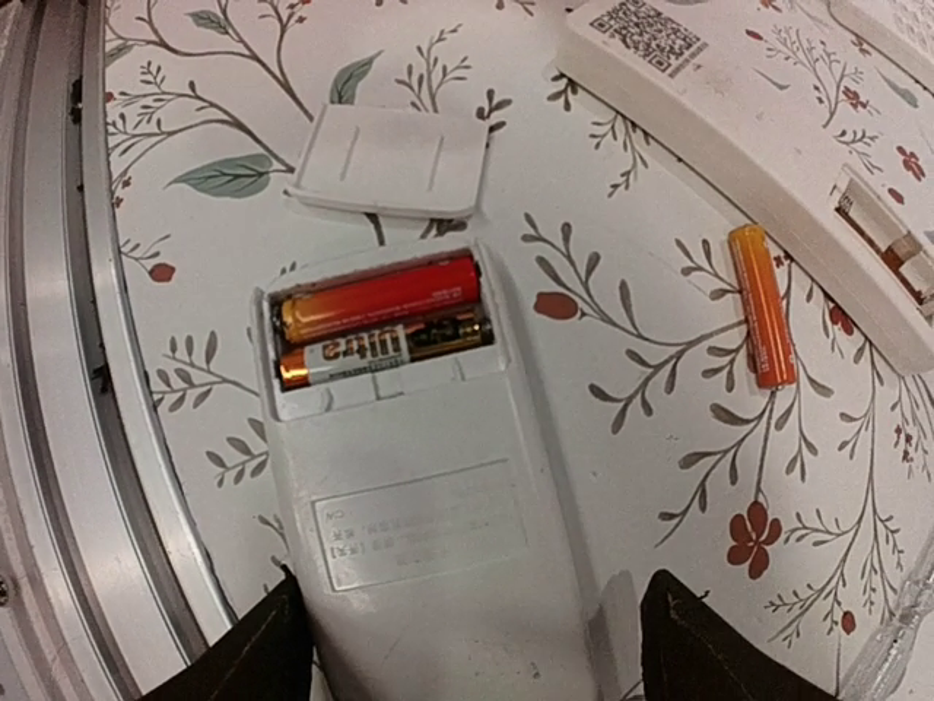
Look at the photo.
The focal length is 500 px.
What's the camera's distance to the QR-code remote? 4.3 in
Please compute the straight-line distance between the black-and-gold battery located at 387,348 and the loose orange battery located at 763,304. 3.6 in
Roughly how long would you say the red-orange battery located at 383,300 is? 1.6 in
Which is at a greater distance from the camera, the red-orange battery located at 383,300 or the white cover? the white cover
